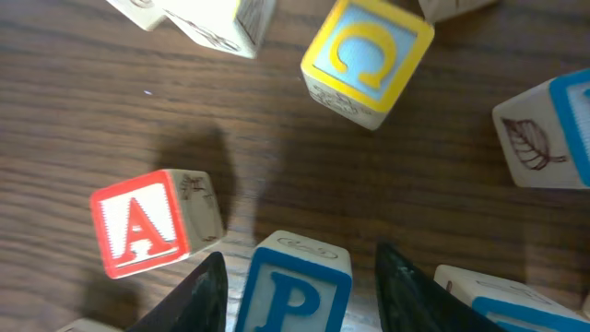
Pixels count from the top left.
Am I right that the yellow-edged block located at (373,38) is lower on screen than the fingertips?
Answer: no
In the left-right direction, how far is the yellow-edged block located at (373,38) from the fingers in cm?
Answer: right 2.4 cm
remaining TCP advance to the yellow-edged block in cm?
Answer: 2.4 cm
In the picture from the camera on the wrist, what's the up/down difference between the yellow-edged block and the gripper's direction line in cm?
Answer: up 6.8 cm
